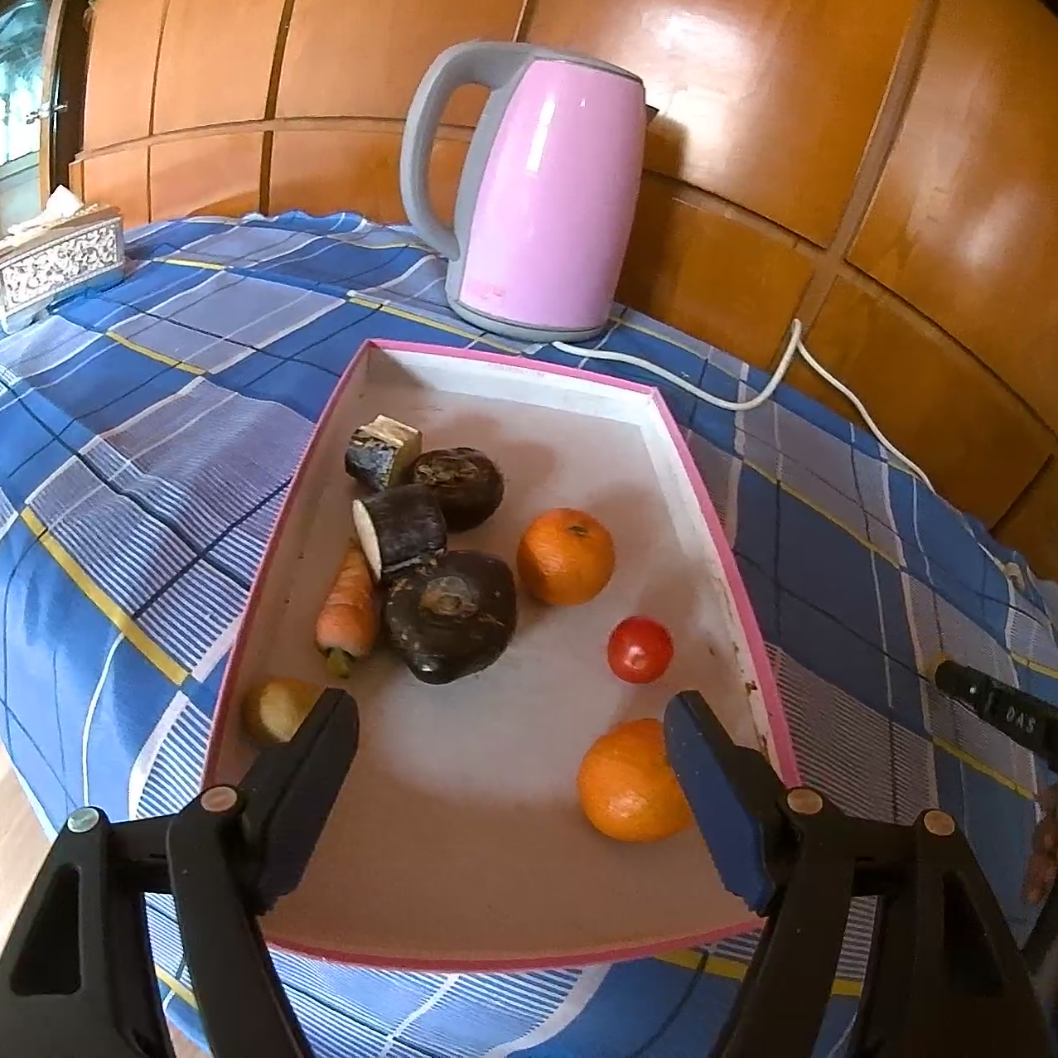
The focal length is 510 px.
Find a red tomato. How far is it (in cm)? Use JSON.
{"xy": [640, 648], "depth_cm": 17.9}
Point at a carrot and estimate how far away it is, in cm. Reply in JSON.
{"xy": [345, 625], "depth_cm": 16.2}
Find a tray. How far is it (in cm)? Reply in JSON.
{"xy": [461, 853], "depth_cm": 13.8}
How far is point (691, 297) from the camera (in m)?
0.47
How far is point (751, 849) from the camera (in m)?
0.06
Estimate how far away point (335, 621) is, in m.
0.16
